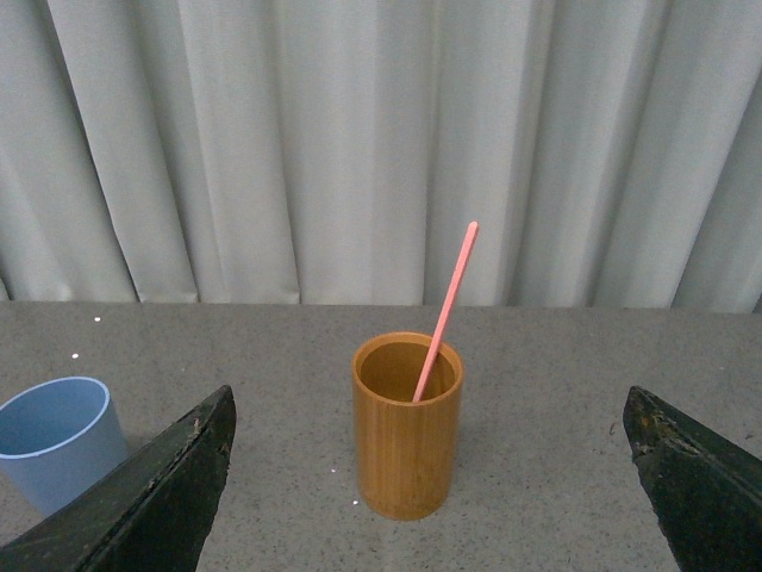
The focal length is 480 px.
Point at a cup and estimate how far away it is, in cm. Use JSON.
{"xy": [406, 440], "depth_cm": 33.2}
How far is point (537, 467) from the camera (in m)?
0.42
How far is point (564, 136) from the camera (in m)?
0.58
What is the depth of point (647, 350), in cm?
57.2
